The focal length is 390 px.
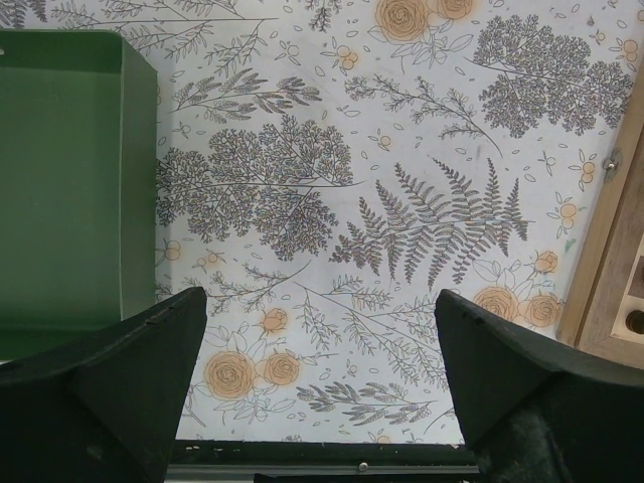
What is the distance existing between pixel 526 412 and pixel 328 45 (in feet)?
0.911

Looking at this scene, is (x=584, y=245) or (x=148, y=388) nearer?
(x=148, y=388)

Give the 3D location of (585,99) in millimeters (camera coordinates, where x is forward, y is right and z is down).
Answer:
(299, 202, -113)

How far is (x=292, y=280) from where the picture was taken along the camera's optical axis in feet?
0.989

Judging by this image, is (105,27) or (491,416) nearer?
(491,416)

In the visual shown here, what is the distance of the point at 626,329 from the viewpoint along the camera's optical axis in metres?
0.292

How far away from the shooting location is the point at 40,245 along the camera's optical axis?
0.288 meters

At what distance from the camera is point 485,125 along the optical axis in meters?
0.298

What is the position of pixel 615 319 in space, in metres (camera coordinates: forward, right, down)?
(0.291, 0.219, 0.056)

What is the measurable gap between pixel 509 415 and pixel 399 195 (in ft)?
0.742

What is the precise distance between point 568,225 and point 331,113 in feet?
0.676

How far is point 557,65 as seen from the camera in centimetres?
29.6

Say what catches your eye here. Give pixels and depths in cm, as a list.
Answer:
- green tray (60, 181): 28.5 cm

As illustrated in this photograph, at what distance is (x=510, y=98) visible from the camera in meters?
0.297

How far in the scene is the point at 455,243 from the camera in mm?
305

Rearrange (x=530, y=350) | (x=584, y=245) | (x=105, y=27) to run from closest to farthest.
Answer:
(x=530, y=350) → (x=105, y=27) → (x=584, y=245)

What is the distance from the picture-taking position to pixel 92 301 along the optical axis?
29.4cm

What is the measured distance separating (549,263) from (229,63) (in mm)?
290
